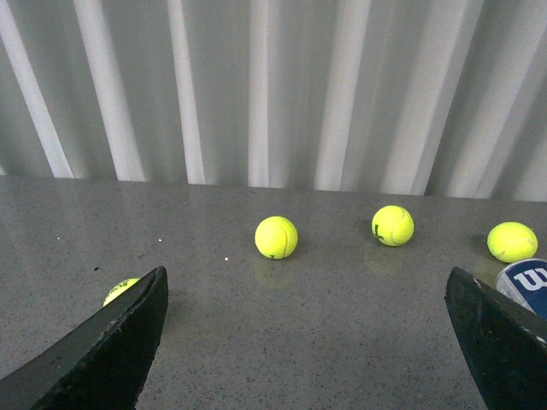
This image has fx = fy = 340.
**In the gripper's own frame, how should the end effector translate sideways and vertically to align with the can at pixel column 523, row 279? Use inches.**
Right: 11.4in / down: 8.0in

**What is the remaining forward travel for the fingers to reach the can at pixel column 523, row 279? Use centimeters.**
Approx. 22.8cm

